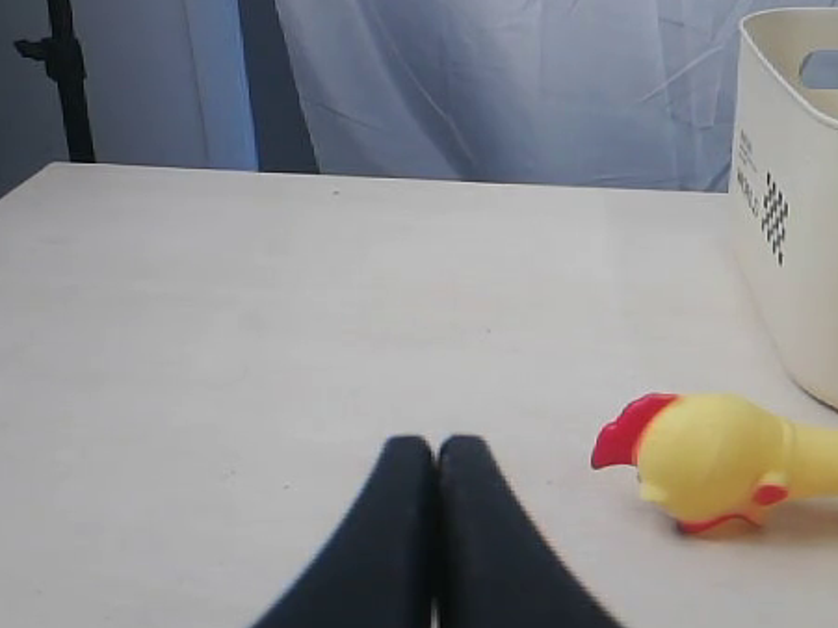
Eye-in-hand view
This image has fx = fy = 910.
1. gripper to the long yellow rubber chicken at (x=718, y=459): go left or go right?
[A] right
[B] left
[A] right
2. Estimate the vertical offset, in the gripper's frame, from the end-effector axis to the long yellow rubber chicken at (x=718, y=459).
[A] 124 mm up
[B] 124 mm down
[B] 124 mm down
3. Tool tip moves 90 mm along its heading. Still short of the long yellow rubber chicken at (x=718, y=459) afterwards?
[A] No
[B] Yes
[B] Yes
